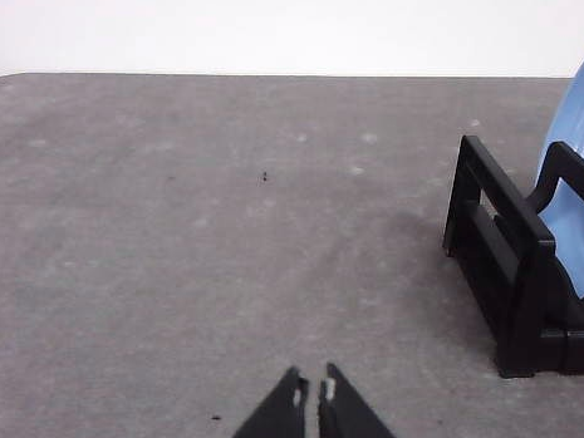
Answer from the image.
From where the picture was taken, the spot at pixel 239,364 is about 0.286m away.
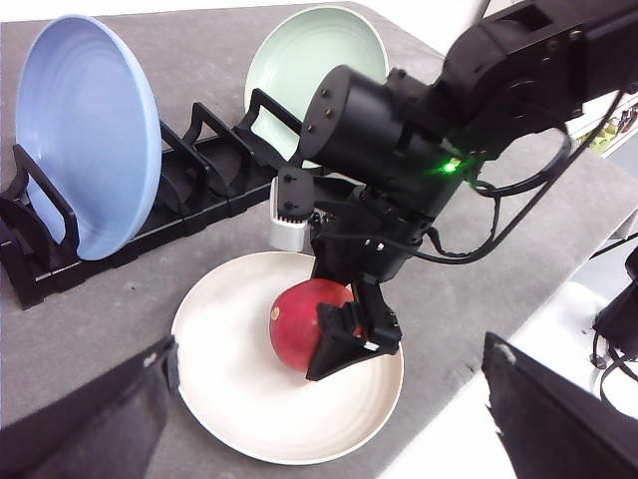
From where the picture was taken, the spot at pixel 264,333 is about 0.419m away.
